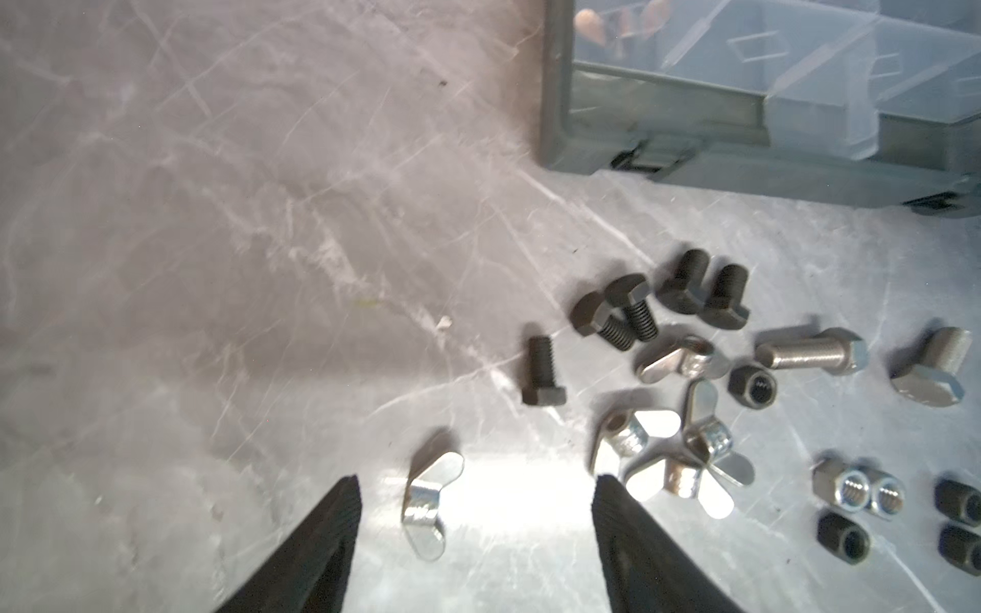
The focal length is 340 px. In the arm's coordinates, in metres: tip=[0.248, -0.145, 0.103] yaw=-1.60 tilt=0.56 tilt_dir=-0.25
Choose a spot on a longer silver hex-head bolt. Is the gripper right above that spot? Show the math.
Longer silver hex-head bolt: pixel (836, 352)
Spot straight below the gripper: (450, 415)
Offset right in the picture ≈ 0.218 m
Offset up in the picture ≈ 0.031 m
Picture right, in the arm's axes = (cos(yaw), sin(yaw)) = (cos(-1.60), sin(-1.60)) = (-0.029, -1.000)
Picture up, in the arm's axes = (-sin(yaw), cos(yaw)) = (1.000, -0.029)
Move = offset right × picture right + offset up × picture up = 0.218 × (-0.029, -1.000) + 0.031 × (1.000, -0.029) = (0.025, -0.219) m
Goal = tip + move = (0.248, -0.145) + (0.025, -0.219) = (0.273, -0.364) m
Distance to move = √(0.025² + (-0.219)²) = 0.220 m
Lined up (within 0.02 m)? 0.220 ≥ 0.02, so no
